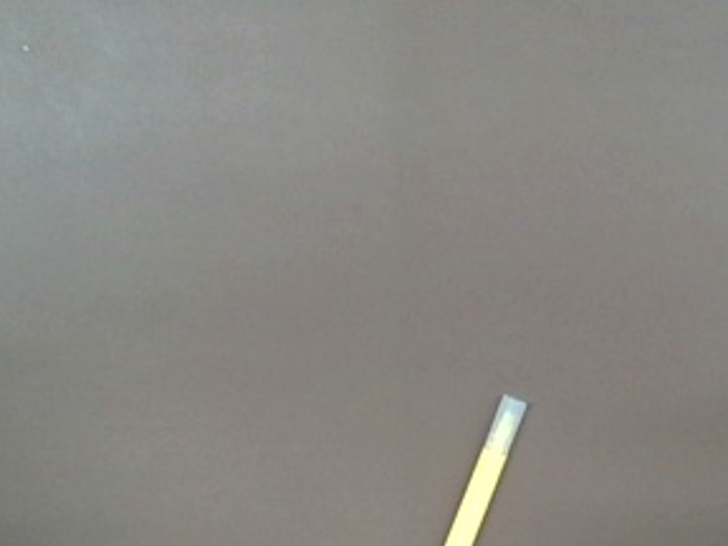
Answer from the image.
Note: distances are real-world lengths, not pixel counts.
Operator: Estimate the distance that separates the spot at pixel column 706, row 385 and the spot at pixel column 661, row 448. Answer in a sentence.
Robot: The straight-line distance between the spot at pixel column 706, row 385 and the spot at pixel column 661, row 448 is 4.7 centimetres.
Operator: How far off is the spot at pixel column 706, row 385 from whoever took this picture? Answer in a sentence.
Robot: The z-distance from the camera to the spot at pixel column 706, row 385 is 57.1 centimetres.
Operator: camera to the spot at pixel column 514, row 345 distance pls
Answer in a sentence.
Robot: The distance from the camera to the spot at pixel column 514, row 345 comes out to 57.9 centimetres.
Operator: Check: the spot at pixel column 661, row 448 nearer than 90 centimetres to camera?
Robot: yes
Operator: From this vantage point, how far off is the spot at pixel column 109, row 49? Answer in a sentence.
Robot: The distance from the camera to the spot at pixel column 109, row 49 is 58.6 centimetres.
Operator: The spot at pixel column 304, row 496 is less than 80 centimetres from camera, true?
Robot: yes
Operator: What depth does the camera see the spot at pixel column 572, row 342 at? Answer in a sentence.
Robot: The spot at pixel column 572, row 342 is at a depth of 57.6 centimetres.
